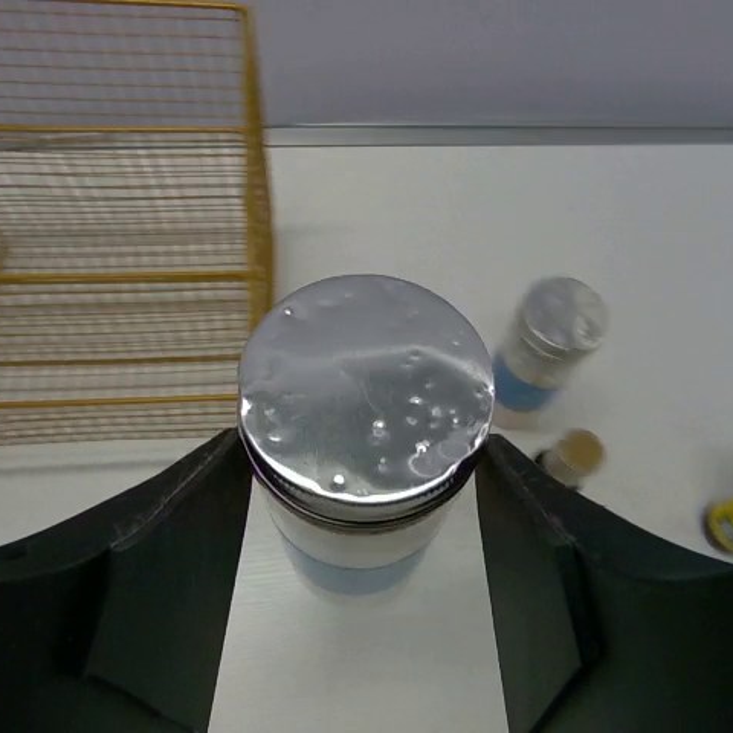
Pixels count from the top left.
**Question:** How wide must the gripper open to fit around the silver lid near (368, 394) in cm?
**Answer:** around 5.4 cm

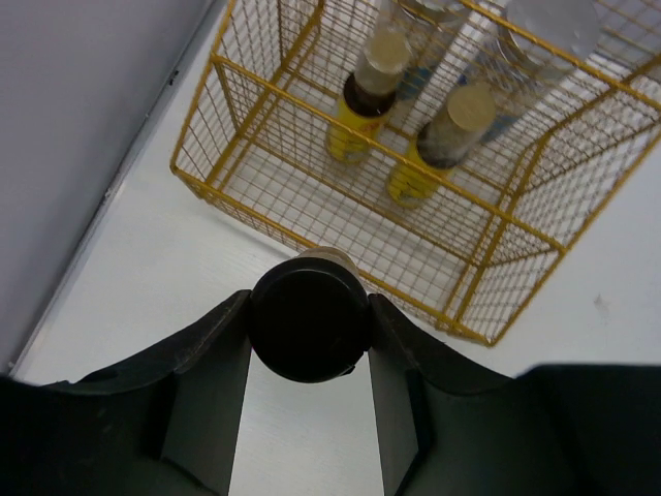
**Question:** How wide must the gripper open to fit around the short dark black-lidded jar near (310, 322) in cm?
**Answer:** around 4.1 cm

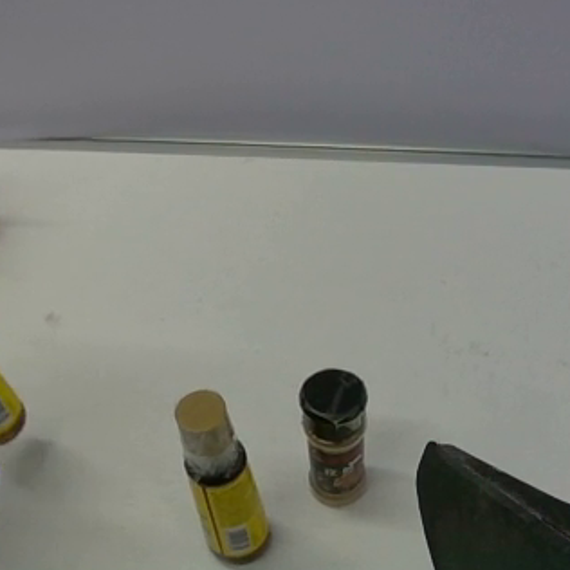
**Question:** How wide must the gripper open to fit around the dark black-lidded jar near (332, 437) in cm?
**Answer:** around 3.5 cm

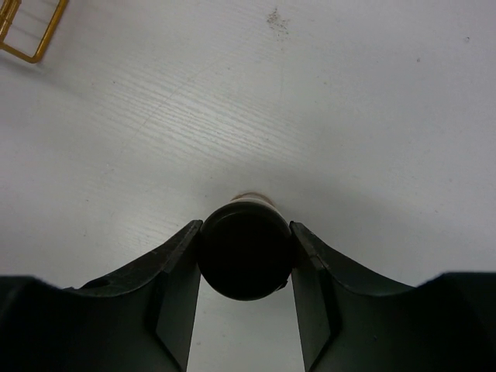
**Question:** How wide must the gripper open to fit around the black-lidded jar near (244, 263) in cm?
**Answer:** around 3.8 cm

